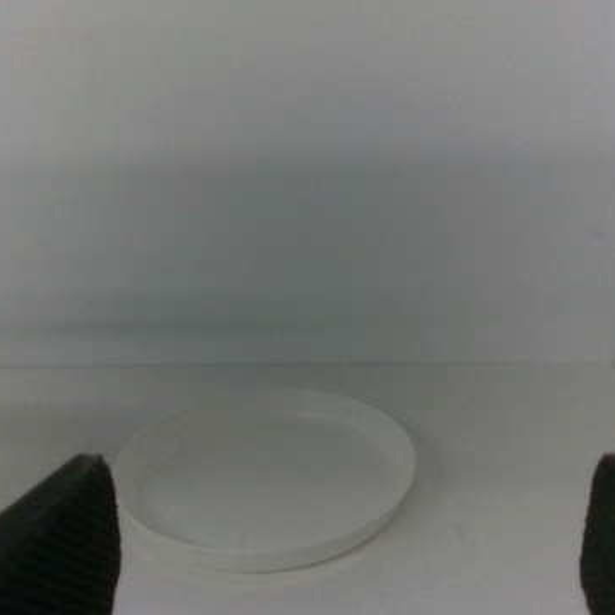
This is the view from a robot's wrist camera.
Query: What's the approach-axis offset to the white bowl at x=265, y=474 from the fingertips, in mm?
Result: 331
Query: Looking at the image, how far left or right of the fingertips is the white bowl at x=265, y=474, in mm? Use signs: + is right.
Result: -35
